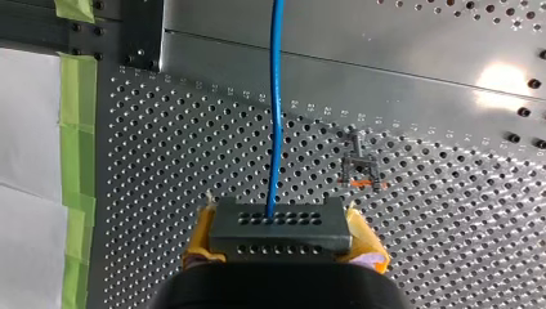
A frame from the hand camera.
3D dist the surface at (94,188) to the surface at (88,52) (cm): 18
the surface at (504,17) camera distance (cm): 40
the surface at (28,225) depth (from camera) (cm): 58
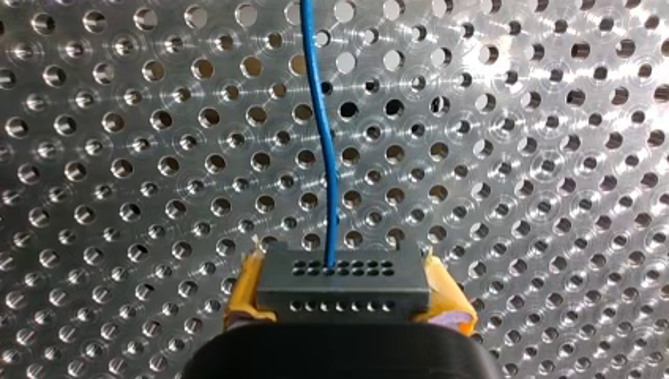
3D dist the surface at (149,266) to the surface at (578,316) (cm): 22
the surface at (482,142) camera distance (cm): 22
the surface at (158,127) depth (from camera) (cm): 20
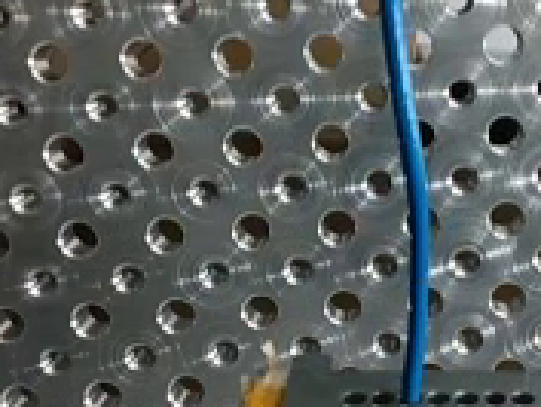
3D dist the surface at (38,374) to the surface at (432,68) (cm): 12
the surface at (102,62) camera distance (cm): 22
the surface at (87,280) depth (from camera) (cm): 23
